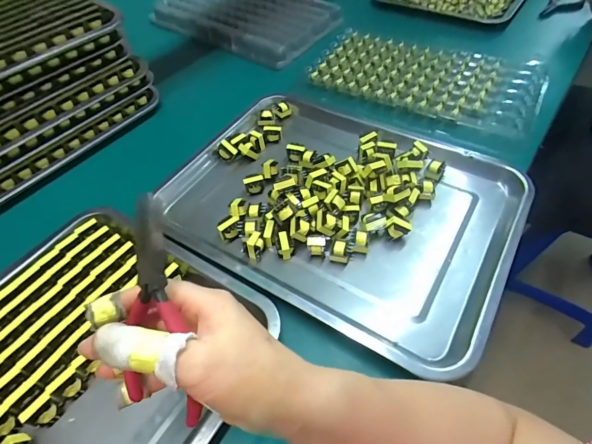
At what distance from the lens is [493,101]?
53.2 cm

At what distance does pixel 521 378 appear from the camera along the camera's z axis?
3.630ft

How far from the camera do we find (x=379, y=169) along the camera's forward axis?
0.422 m

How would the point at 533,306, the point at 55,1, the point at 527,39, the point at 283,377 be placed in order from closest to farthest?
the point at 283,377 < the point at 55,1 < the point at 527,39 < the point at 533,306

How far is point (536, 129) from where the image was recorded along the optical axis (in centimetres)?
48.9

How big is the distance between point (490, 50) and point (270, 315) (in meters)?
0.664

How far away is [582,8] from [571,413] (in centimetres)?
104.3

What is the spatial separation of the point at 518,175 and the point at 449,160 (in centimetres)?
8.4

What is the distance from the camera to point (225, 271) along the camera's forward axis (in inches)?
14.58

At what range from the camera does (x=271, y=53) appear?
628mm

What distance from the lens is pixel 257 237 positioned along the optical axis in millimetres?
391

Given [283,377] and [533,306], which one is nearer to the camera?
[283,377]

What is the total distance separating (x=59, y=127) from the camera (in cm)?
49.6

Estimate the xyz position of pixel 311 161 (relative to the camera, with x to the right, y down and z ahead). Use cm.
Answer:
(1.9, -7.9, 47.0)

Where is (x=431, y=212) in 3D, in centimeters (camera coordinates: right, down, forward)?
(16.2, -1.2, 43.3)

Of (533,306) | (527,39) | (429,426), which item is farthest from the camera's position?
(533,306)

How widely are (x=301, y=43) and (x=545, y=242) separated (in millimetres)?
865

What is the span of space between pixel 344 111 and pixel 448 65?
0.627 ft

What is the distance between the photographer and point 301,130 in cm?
56.2

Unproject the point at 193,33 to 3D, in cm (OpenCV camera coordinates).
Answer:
(-20.0, -36.8, 70.9)

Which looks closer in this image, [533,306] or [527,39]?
[527,39]

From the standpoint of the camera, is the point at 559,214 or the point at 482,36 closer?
the point at 482,36
